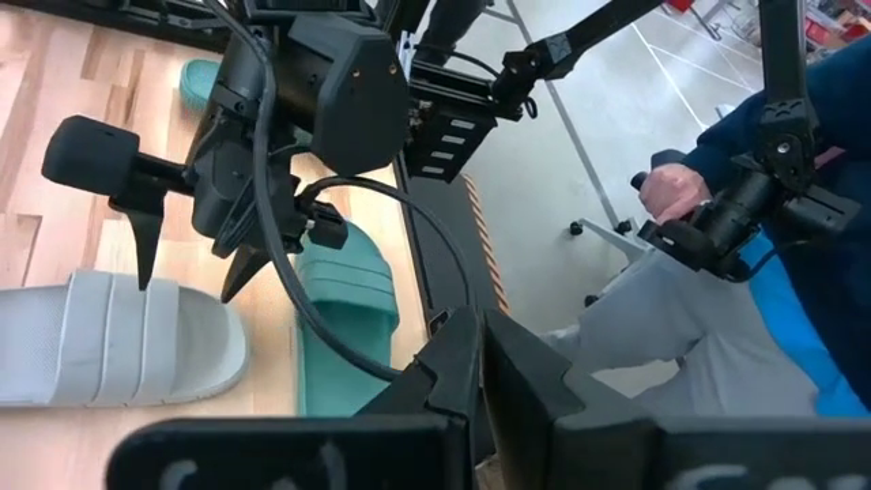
> Does reaching the teal slide located at 346,276 mean moving the hand left or right?
left
> How much does the wrist need to advance for the fingertips to be even with the teal slide located at 346,276? (Unit: m) Leave out the unit.
0.301
